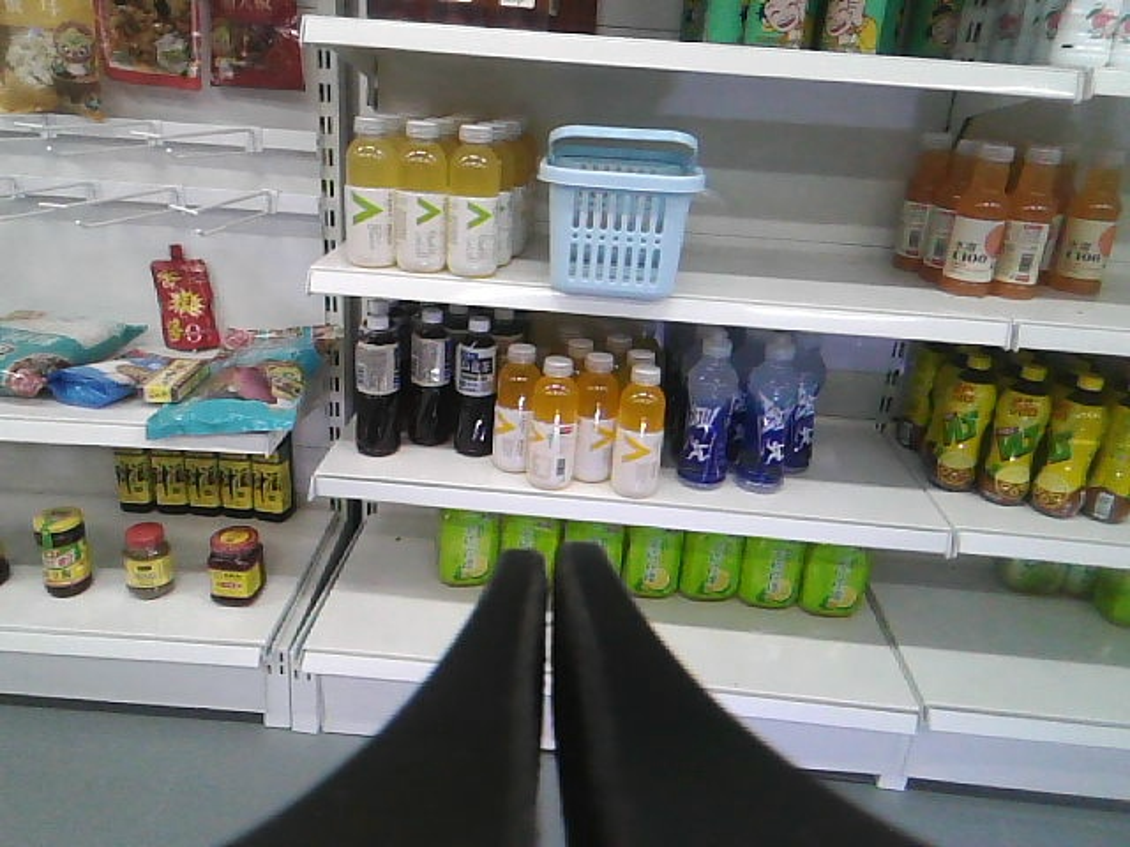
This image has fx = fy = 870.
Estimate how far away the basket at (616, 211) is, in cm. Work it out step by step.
Actual span ≈ 16.3 cm
Edge pixels: (549, 208), (686, 216)
Span in pixels = √((686 − 549)² + (216 − 208)²) = 137 px
Depth = focal length × actual span / span in pixels = 870 × 16.3 / 137 = 103.5 cm
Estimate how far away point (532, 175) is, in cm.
127.9
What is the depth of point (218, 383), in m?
1.281
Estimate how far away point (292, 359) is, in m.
1.357
